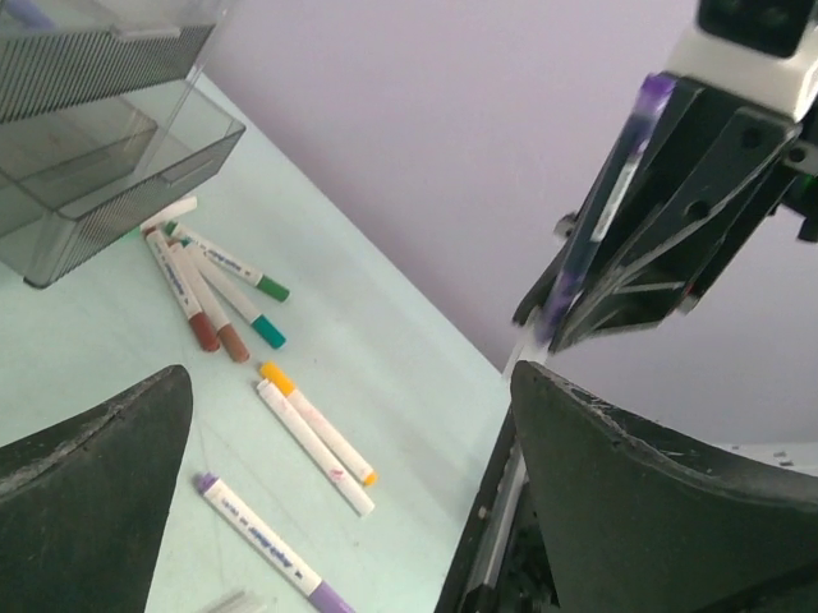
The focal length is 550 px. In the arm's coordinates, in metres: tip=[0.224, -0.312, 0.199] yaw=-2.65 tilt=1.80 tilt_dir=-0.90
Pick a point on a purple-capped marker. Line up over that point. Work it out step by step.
Purple-capped marker: at (231, 507)
Spot straight below the gripper: below the picture
Gap right in the picture ≈ 0.048 m
Gap up in the picture ≈ 0.086 m
Picture right, in the arm's axes = (cos(yaw), sin(yaw)) = (cos(-2.65), sin(-2.65)) = (-0.882, -0.472)
Picture up, in the arm's axes = (-sin(yaw), cos(yaw)) = (0.472, -0.882)
Move = gap right * picture right + gap up * picture up = 0.048 * (-0.882, -0.472) + 0.086 * (0.472, -0.882) = (-0.002, -0.099) m
New position = tip + move = (0.224, -0.312) + (-0.002, -0.099) = (0.222, -0.411) m
Length of the move = sqrt((-0.002)^2 + (-0.099)^2) = 0.099 m
Lined up to begin with (within 0.02 m)? 0.099 >= 0.02, so no
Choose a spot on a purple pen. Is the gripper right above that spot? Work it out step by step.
Purple pen: at (619, 171)
Spot straight below the gripper: below the picture
Gap right in the picture ≈ 0.056 m
Gap up in the picture ≈ 0.070 m
Picture right, in the arm's axes = (cos(yaw), sin(yaw)) = (cos(-2.65), sin(-2.65)) = (-0.882, -0.472)
Picture up, in the arm's axes = (-sin(yaw), cos(yaw)) = (0.472, -0.882)
Move = gap right * picture right + gap up * picture up = 0.056 * (-0.882, -0.472) + 0.070 * (0.472, -0.882) = (-0.016, -0.088) m
New position = tip + move = (0.224, -0.312) + (-0.016, -0.088) = (0.208, -0.400) m
Length of the move = sqrt((-0.016)^2 + (-0.088)^2) = 0.089 m
Lined up (within 0.02 m)? 0.089 >= 0.02, so no
